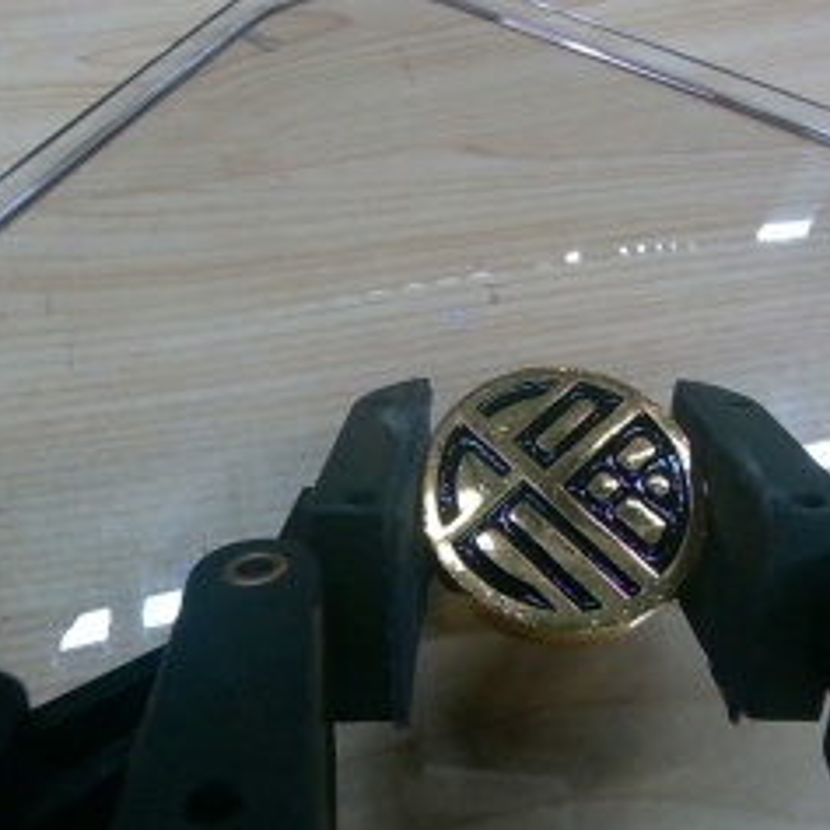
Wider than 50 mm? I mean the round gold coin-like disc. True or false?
false
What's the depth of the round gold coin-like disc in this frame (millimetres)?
about 77 mm
